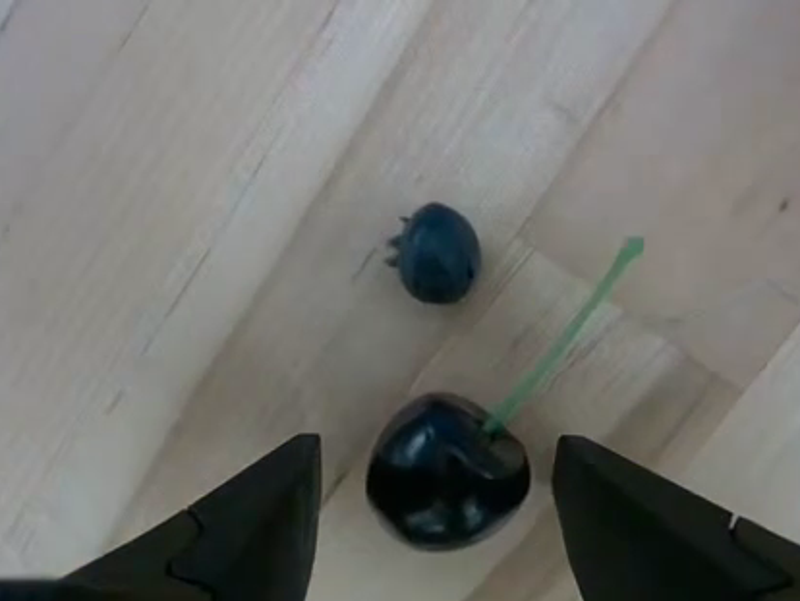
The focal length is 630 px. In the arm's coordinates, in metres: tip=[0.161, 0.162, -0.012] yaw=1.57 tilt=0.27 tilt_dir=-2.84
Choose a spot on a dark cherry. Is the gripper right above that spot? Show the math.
Dark cherry: pixel (447, 472)
Going straight down, the gripper lands at: (443, 462)
Error right in the picture ≈ 0.001 m
Error up in the picture ≈ 0.001 m
Picture right, in the arm's axes = (cos(yaw), sin(yaw)) = (cos(1.57), sin(1.57)) = (0.001, 1.000)
Picture up, in the arm's axes = (-sin(yaw), cos(yaw)) = (-1.000, 0.001)
Move = error right × picture right + error up × picture up = 0.001 × (0.001, 1.000) + 0.001 × (-1.000, 0.001) = (-0.001, 0.001) m
Goal = tip + move = (0.161, 0.162) + (-0.001, 0.001) = (0.160, 0.163) m
Distance to move = √((-0.001)² + 0.001²) = 0.001 m
Lined up (within 0.02 m)? 0.001 < 0.02, so yes
